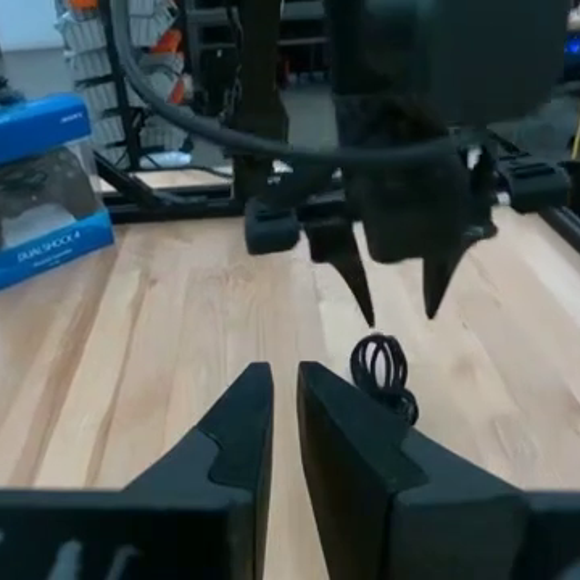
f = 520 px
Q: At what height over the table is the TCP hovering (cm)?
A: 24.4
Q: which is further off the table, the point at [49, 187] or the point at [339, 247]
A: point at [339, 247]
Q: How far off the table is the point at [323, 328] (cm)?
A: 0.0
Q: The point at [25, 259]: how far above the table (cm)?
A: 2.4
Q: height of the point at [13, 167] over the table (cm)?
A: 13.0
